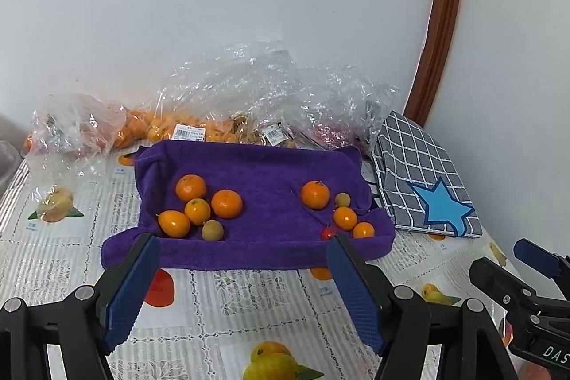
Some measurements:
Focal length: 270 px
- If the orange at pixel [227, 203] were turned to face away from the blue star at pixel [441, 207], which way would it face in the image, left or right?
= left
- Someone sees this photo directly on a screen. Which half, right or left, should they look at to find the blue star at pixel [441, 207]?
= right
